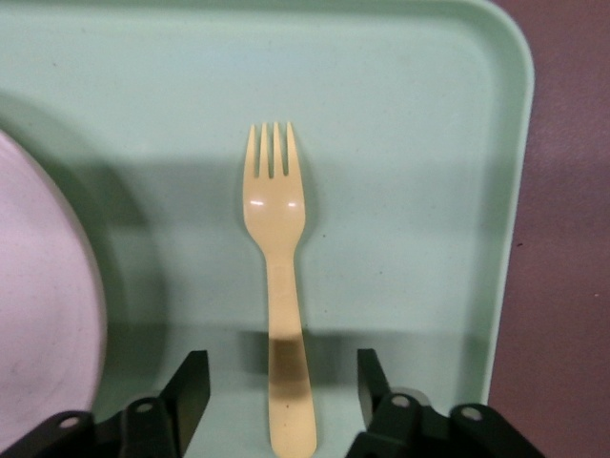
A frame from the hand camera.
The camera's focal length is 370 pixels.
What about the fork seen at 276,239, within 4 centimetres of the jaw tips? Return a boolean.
false
